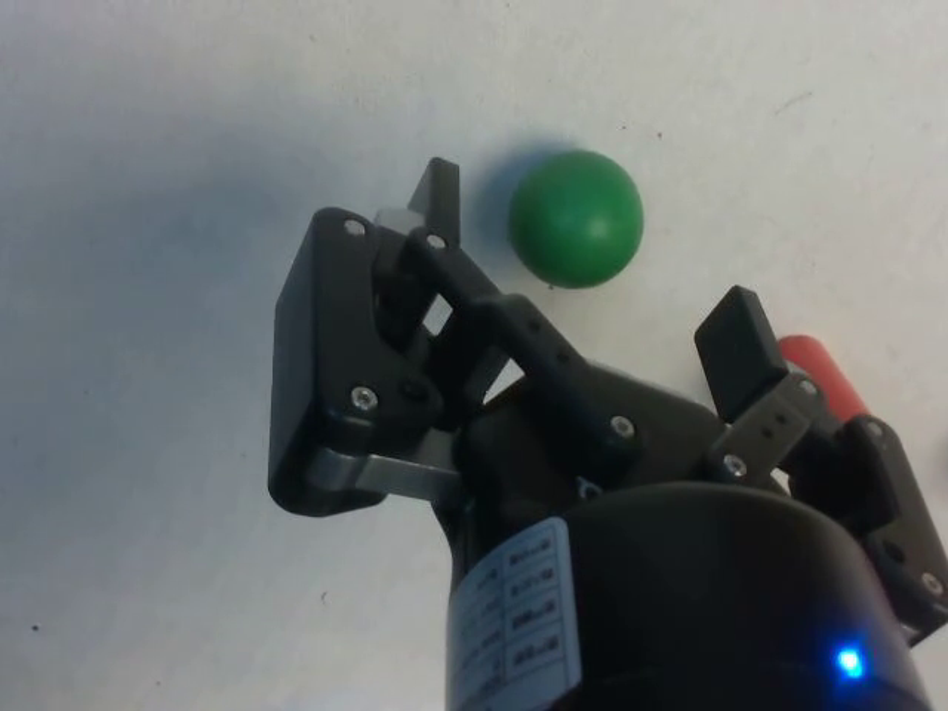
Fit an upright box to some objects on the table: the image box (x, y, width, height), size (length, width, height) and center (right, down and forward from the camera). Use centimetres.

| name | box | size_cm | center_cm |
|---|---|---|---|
| green ball | [510, 151, 134, 136] | [4.0, 3.6, 4.3] | [3.0, -4.9, 29.0] |

